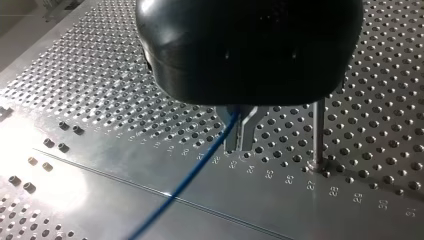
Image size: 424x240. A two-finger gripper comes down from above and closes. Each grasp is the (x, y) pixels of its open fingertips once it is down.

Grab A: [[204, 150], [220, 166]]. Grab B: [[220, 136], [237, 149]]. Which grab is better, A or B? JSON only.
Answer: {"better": "A", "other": "misses"}

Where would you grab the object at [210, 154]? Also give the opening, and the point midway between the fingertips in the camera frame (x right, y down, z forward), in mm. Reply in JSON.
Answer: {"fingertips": [[188, 166], [205, 181]], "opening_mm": 28, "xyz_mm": [-20, 46, 317]}

